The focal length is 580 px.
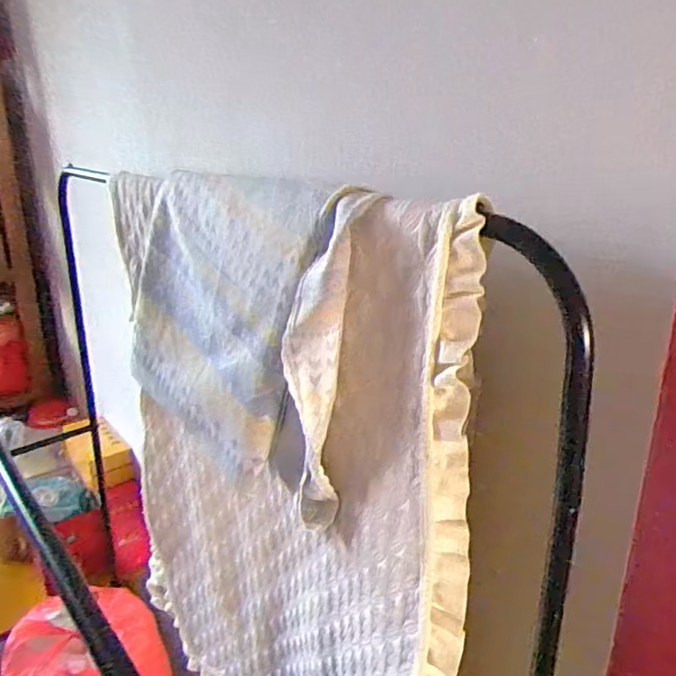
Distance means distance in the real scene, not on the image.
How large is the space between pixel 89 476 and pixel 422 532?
1.373 meters

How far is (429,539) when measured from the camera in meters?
0.507

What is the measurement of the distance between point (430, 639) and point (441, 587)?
0.054 meters

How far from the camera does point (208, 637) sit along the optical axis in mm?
1037

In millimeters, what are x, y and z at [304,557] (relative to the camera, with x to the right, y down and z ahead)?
(-43, 276, 731)

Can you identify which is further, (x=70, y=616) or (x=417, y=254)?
(x=70, y=616)

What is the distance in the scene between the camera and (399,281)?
0.490 metres

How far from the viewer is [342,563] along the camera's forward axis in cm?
65.1

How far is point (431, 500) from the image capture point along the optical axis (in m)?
0.495

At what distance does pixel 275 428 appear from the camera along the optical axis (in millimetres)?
637

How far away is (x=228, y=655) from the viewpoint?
101.1 cm

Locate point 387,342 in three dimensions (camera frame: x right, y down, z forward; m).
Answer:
(0.044, 0.004, 0.518)

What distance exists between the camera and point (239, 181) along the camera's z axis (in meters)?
0.629

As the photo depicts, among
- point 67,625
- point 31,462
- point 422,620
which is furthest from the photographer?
point 31,462

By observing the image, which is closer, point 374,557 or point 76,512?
point 374,557

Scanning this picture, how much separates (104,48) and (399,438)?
2.257ft

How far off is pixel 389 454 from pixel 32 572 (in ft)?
5.032

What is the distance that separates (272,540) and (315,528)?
0.512 feet

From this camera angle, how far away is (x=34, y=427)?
5.531ft

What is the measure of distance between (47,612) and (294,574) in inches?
35.80

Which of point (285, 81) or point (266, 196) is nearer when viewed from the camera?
point (266, 196)

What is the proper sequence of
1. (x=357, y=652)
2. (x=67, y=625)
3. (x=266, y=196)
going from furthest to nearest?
(x=67, y=625) > (x=357, y=652) > (x=266, y=196)

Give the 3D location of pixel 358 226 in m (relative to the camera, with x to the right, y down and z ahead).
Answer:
(0.018, -0.096, 0.501)
